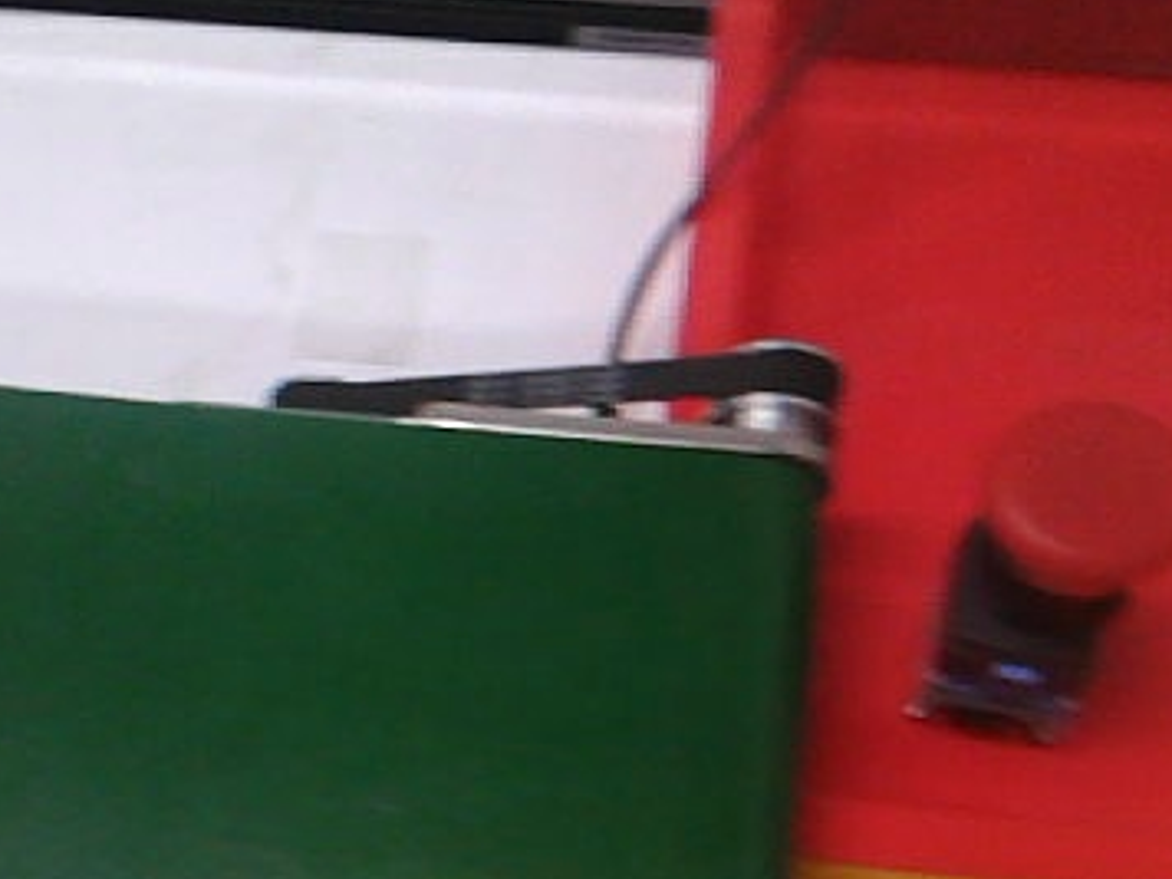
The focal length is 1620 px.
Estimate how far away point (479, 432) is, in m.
0.309
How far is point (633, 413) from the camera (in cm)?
33.1
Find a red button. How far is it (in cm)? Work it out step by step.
Location: (1097, 492)
Edges: (1018, 570), (1162, 426)
Size in pixels = √((1162 - 1018)² + (570 - 426)²) = 204 px
Real size ≈ 3.7 cm
Depth = focal length · real size / size in pixels = 1620 · 3.7 / 204 = 29.4 cm
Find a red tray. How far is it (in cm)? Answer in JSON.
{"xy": [1140, 166], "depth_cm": 41.4}
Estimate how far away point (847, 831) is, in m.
0.310
